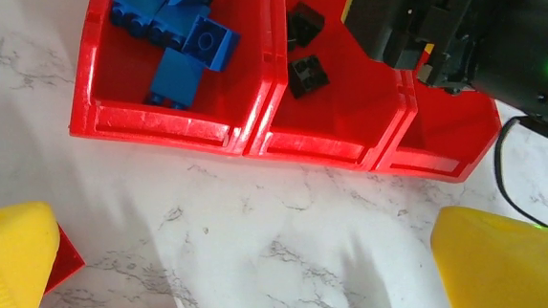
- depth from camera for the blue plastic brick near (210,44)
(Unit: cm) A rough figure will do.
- That's 27 cm.
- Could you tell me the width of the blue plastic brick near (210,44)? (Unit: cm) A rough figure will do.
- I'd estimate 3 cm.
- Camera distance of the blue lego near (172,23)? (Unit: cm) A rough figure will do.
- The depth is 28 cm.
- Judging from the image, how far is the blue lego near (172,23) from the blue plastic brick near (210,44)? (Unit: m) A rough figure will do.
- Looks like 0.04 m.
